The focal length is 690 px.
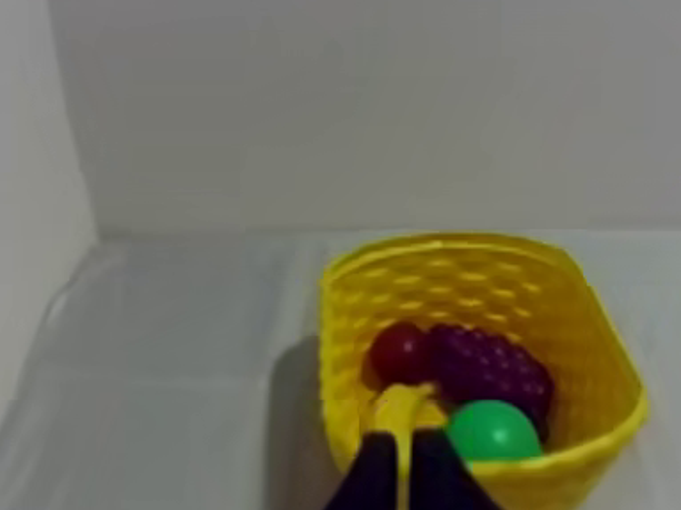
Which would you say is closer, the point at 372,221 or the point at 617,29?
the point at 617,29

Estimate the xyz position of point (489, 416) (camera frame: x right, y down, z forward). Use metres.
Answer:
(0.093, 0.101, 0.417)

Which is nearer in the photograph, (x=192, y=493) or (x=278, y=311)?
(x=192, y=493)

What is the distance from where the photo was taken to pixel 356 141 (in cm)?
69.7

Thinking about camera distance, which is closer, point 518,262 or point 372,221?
point 518,262

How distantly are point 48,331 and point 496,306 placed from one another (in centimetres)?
42.5

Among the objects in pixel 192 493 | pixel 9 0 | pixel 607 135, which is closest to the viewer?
pixel 192 493

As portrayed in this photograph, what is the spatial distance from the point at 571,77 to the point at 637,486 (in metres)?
0.400

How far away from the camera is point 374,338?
1.750 feet

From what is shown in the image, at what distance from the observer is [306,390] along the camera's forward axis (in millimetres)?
545

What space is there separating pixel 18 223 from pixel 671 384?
59.2 cm

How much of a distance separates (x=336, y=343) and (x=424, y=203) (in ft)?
0.941

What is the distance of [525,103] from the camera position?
2.164 ft

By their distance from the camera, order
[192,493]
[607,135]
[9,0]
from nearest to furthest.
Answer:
[192,493] → [9,0] → [607,135]

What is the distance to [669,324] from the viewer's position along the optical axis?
0.570 metres

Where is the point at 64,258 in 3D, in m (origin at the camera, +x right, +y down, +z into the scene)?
(-0.293, 0.002, 0.691)

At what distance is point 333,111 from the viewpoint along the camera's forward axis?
2.241ft

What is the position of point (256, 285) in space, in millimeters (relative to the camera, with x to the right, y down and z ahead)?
(-82, 29, 676)

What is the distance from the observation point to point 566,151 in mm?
679

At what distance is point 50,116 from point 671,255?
0.662 meters

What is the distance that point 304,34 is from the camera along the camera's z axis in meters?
0.647

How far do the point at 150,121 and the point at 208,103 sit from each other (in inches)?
2.75

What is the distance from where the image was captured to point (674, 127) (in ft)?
2.136
